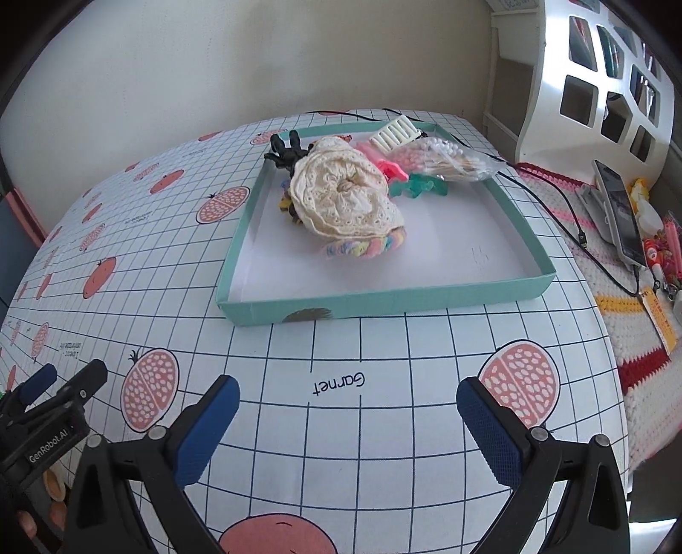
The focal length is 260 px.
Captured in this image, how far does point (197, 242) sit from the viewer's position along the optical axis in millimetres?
231

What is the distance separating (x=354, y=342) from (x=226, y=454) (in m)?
0.106

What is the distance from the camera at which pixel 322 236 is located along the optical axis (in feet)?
0.551

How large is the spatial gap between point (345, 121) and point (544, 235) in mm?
379

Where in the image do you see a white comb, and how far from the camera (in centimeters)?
(394, 132), 23.5 centimeters

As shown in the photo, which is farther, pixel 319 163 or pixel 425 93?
pixel 425 93

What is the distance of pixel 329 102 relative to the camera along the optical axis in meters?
0.483

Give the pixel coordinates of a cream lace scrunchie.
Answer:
(345, 192)

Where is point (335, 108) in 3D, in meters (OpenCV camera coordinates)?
(-0.024, -0.450, 0.494)

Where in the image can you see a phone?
(618,209)

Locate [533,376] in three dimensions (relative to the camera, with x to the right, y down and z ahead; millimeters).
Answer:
(123, 49, 135)

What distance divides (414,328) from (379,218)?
0.074 m

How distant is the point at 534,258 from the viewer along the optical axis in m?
0.163

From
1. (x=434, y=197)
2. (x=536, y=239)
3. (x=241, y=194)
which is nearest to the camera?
(x=536, y=239)

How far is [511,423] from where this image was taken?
67 millimetres

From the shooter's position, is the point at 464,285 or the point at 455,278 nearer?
the point at 464,285

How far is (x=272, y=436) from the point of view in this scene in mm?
131

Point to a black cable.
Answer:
(583, 239)

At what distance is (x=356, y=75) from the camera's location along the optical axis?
1.386 feet

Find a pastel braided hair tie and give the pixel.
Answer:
(367, 249)

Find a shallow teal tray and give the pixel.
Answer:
[384,296]

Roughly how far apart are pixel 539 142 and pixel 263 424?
17.99 inches

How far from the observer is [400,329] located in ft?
0.535
